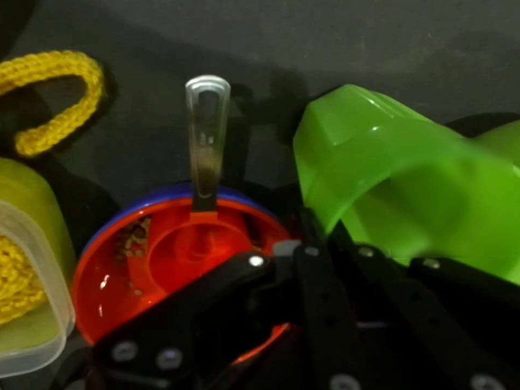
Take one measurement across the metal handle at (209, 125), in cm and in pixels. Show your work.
Physical size ≈ 6.9 cm
Opposite edges: (207, 75), (215, 210)
Apparent size = √((215 - 207)² + (210 - 75)²) = 135 px
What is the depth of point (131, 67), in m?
0.214
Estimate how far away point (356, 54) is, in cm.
23.0
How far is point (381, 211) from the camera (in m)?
0.210
